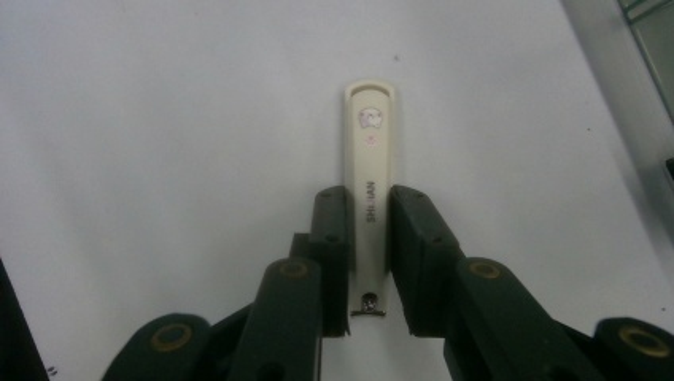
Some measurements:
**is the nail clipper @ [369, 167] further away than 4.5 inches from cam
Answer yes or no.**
no

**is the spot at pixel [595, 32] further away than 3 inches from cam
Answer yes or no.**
yes

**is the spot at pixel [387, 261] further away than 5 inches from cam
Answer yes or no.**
no

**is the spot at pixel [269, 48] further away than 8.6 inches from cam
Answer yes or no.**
no

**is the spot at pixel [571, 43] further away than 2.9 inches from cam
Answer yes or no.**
yes

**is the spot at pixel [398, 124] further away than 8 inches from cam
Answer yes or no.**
no

